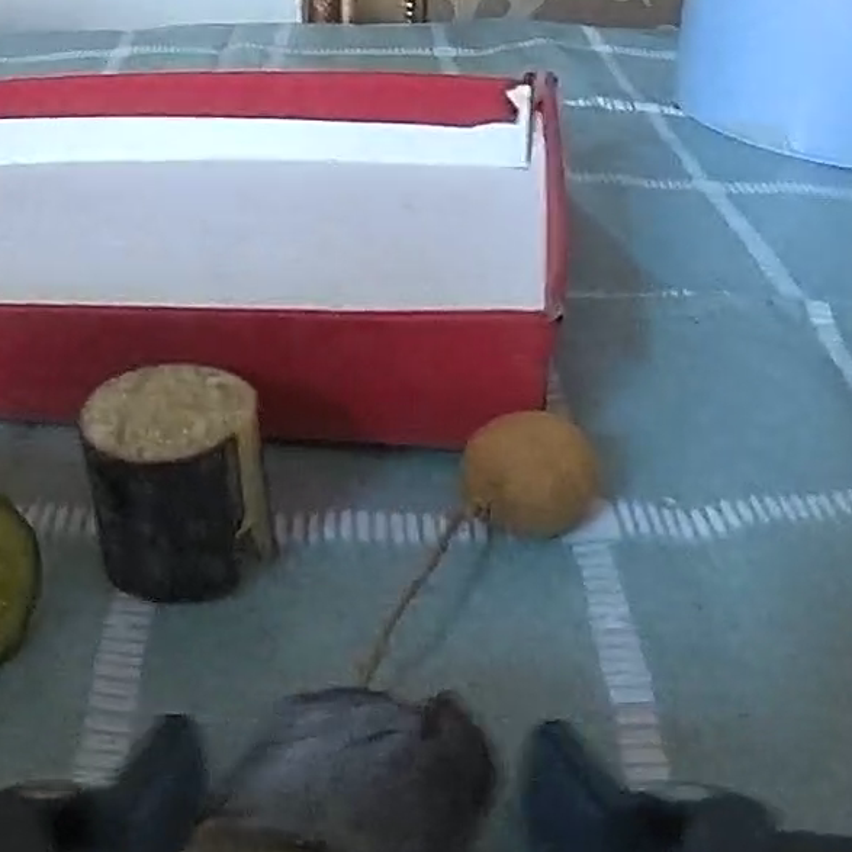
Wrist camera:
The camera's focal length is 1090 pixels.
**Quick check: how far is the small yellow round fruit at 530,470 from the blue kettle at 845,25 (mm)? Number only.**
326

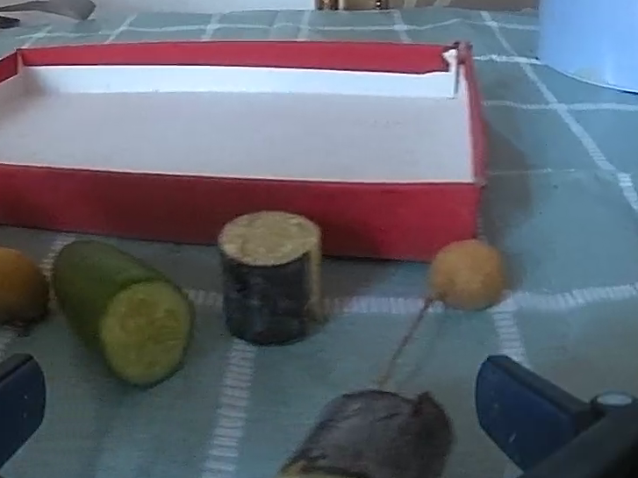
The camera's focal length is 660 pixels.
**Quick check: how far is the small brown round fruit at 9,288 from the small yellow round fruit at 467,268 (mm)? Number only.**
161

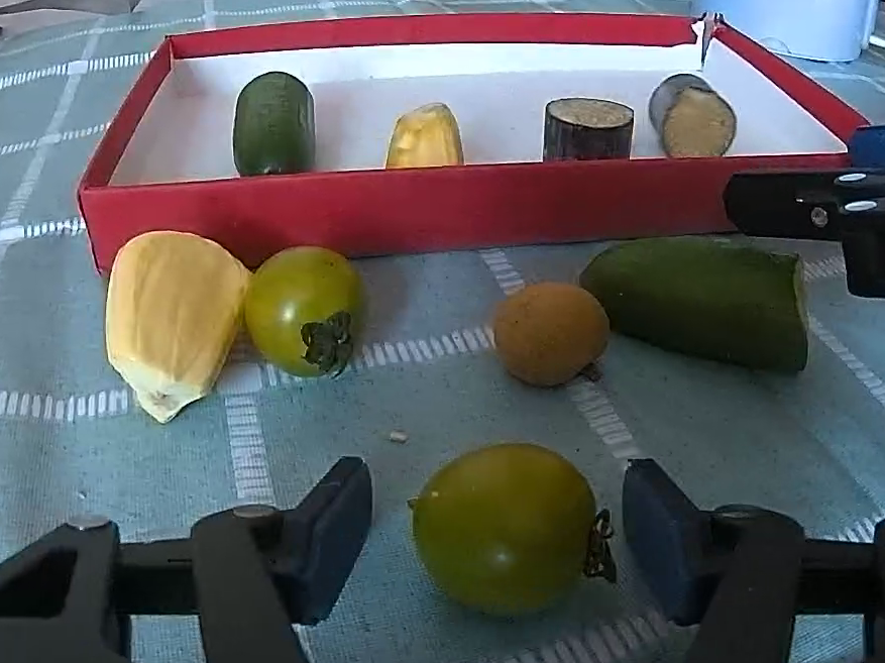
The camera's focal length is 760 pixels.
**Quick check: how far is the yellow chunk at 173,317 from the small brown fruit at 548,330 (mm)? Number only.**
96

